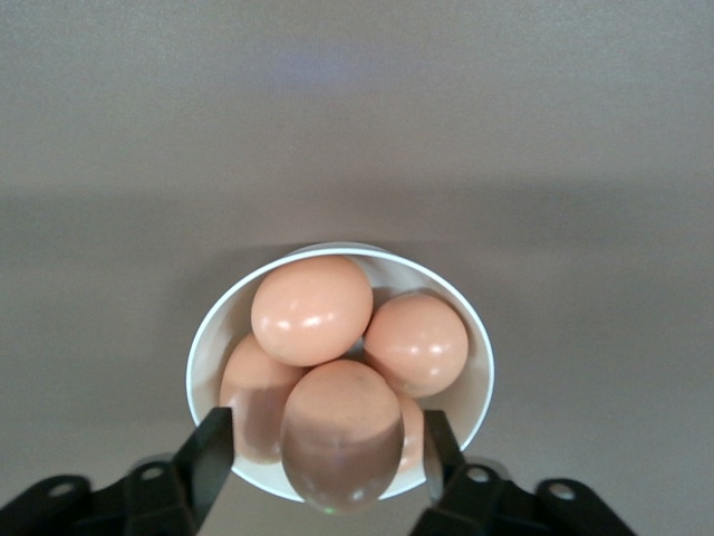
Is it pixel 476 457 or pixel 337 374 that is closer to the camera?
pixel 337 374

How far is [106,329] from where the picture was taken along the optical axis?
20.1cm

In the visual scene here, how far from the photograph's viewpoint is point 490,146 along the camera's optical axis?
0.183 meters

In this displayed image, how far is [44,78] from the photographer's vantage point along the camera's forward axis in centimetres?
16.4

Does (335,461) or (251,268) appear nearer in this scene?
(335,461)

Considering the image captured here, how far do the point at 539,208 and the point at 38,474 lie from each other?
0.288 m

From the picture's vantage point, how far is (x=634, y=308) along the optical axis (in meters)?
0.214

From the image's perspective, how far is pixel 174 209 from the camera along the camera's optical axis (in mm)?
184

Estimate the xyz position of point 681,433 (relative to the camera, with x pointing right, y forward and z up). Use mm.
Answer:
(184, 244, -94)

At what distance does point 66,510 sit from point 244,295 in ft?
0.281

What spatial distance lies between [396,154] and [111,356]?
164mm

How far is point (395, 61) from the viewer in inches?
6.65

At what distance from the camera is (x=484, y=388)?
17.5 cm

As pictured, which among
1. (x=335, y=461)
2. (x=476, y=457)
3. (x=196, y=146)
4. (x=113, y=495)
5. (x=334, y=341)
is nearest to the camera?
(x=113, y=495)

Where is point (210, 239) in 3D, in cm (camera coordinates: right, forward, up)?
(-6.6, 18.9, 1.3)

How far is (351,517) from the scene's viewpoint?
252 millimetres

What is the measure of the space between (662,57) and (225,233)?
0.642 feet

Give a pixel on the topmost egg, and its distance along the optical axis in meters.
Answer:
[340,431], 0.136 meters
